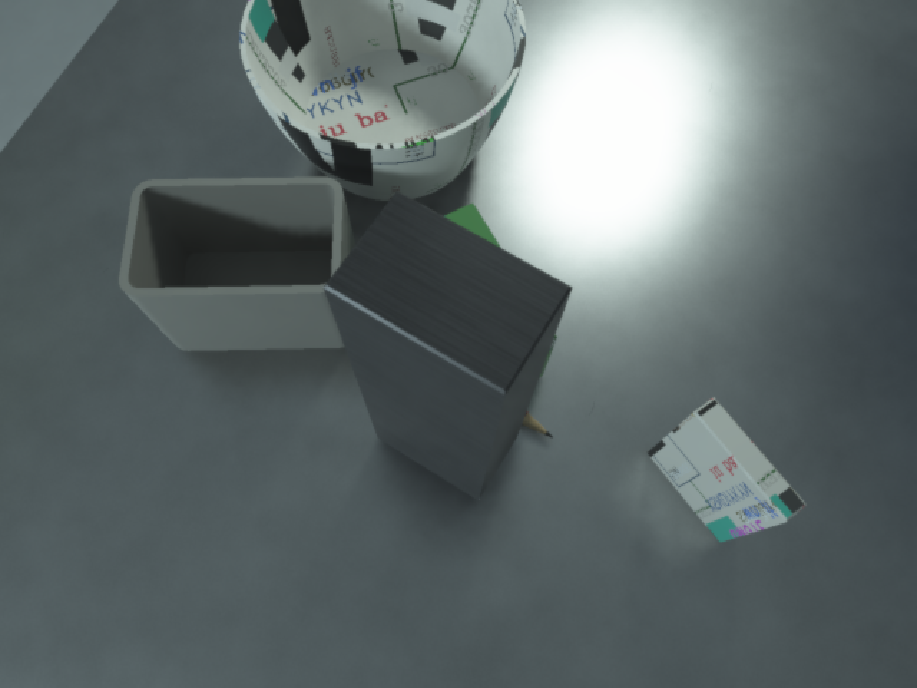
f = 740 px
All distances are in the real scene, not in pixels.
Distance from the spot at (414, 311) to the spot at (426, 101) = 249 millimetres
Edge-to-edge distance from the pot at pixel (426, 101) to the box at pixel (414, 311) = 81 millimetres
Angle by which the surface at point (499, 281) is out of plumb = 90 degrees
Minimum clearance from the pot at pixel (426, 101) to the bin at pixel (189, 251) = 12 millimetres
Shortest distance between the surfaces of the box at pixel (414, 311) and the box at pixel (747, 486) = 61 millimetres
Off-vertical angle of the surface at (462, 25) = 17 degrees
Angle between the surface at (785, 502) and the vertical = 90 degrees
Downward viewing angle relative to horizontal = 69 degrees
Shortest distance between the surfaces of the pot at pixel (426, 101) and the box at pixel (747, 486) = 154 millimetres
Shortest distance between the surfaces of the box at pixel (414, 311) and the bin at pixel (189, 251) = 37 millimetres
